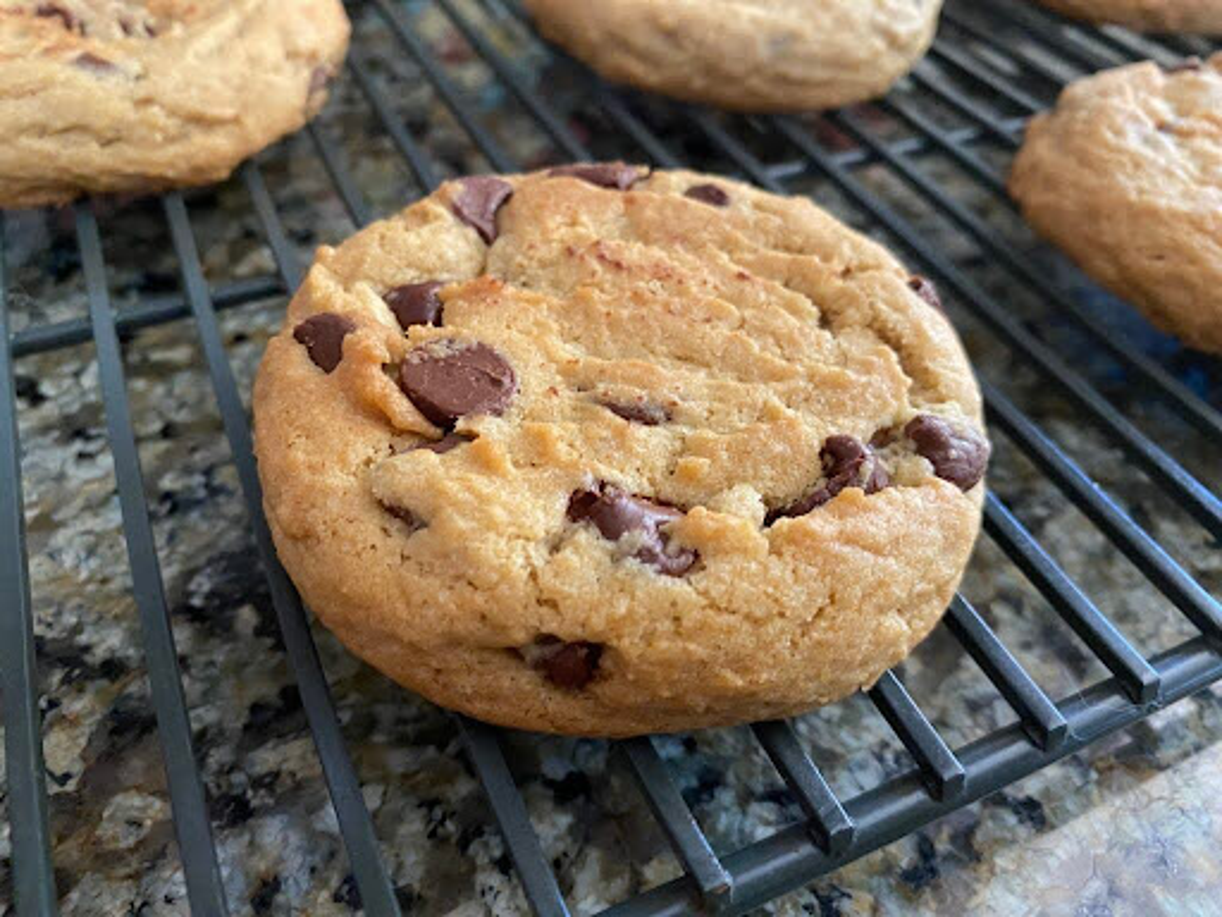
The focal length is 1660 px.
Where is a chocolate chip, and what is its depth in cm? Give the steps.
Pixel: (633, 521)
Edge pixels: (576, 493), (693, 562)
Span in the image = √((693 − 576)² + (562 − 493)²) = 136 px
True span ≈ 1.4 cm
Distance from the camera = focal length × true span / span in the image = 1660 × 1.4 / 136 = 17.1 cm
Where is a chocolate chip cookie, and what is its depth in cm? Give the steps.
Pixel: (621, 450)
Edge pixels: (256, 421), (979, 478)
Span in the image = √((979 − 256)² + (478 − 421)²) = 725 px
True span ≈ 7.8 cm
Distance from the camera = focal length × true span / span in the image = 1660 × 7.8 / 725 = 17.9 cm
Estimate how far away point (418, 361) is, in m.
0.18
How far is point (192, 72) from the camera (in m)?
0.23
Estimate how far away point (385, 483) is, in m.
0.17
